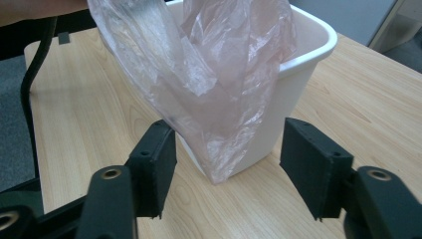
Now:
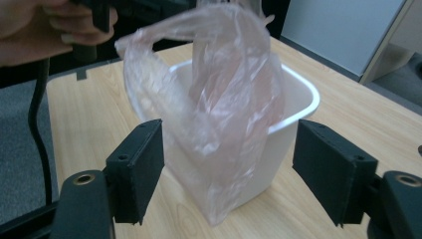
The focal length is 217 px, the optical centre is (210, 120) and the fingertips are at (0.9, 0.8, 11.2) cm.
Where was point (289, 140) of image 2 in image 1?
[301, 85]
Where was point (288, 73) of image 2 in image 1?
[296, 11]
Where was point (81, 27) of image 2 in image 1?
out of view
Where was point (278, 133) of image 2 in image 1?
[289, 74]
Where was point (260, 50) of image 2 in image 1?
out of view
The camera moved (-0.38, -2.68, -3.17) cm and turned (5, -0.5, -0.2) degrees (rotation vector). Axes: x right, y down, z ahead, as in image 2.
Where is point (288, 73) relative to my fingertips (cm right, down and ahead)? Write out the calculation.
Match in image 1: (296, 11)
Lens distortion: small
Without the rotation = (296, 11) rotated by (-5, 0.5, 0.2) degrees = (295, 34)
Shift in y = 34 - 73 = -39 px
Pixels from centre = 34 - 120 = -86 px
Depth = (focal length × move down - pixels from centre × move ahead) / shift = (217 × (-2.68) - (-86) × (-3.17)) / (-39) = (-581.56 - 272.62) / (-39) = -854.18 / (-39) = 21.9 cm
Right of the camera = (x - centre x) × depth / focal length = (288 - 210) × 21.9 / 217 = 7.9 cm
Down from the camera = (y - centre y) × depth / focal length = (73 - 120) × 21.9 / 217 = -4.7 cm
From the fingertips = (right, down, depth) - fingertips = (7.9, -4.7, 21.9) - (0.9, 0.8, 11.2) = (7.0, -5.5, 10.7) cm
Between the fingers? no
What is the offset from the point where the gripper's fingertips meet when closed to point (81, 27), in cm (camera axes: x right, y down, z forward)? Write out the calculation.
Match in image 1: out of view, so can't triangulate
Depth ≈ 21.6 cm
Right of the camera ≈ -13.0 cm
Down from the camera ≈ -9.3 cm
From the fingertips = (right, down, depth) - fingertips = (-13.0, -9.3, 21.6) - (0.9, 0.8, 11.2) = (-13.9, -10.1, 10.4) cm
Between the fingers? no
